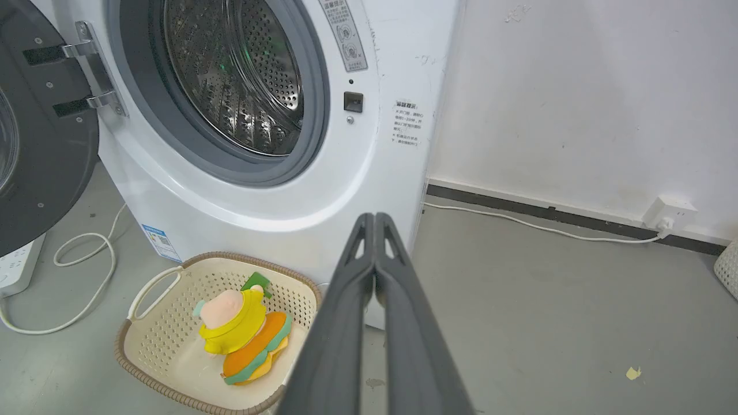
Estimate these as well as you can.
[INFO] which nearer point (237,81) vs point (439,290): point (237,81)
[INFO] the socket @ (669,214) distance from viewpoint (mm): 755
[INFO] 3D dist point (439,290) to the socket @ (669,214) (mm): 698
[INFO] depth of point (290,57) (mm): 390
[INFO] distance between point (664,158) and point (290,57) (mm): 941
